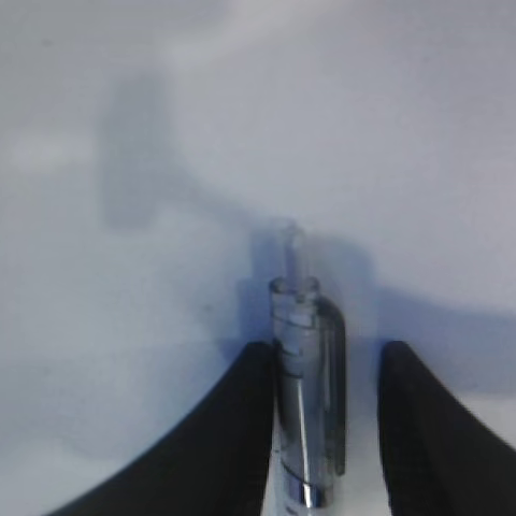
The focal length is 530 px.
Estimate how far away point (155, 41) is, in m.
0.097
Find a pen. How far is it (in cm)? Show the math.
Position in the image: (310, 341)
Edge pixels: (277, 373), (345, 369)
Span in pixels = sqrt((345 - 277)^2 + (373 - 369)^2) = 68 px
Physical span ≈ 1.4 cm
Distance = focal length * physical span / span in pixels = 530 * 1.4 / 68 = 10.9 cm
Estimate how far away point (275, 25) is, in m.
0.096
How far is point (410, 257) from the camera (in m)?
0.107
